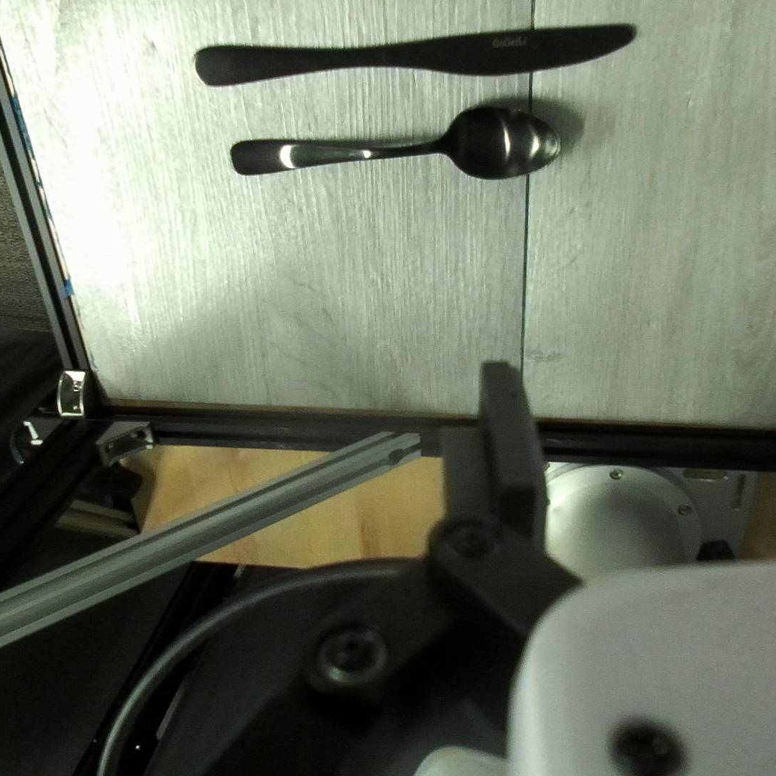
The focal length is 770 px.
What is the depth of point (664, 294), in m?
0.474
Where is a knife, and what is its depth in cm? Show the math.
Location: (522, 49)
Edge pixels: (196, 69), (623, 46)
Size in the image = √((623 − 196)² + (69 − 46)²) = 428 px
True size ≈ 23.7 cm
Distance = focal length × true size ÷ size in the image = 770 × 23.7 ÷ 428 = 42.6 cm
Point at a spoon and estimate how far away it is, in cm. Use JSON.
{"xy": [499, 141], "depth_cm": 42.3}
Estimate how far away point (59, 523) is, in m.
0.531
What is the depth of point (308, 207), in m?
0.478
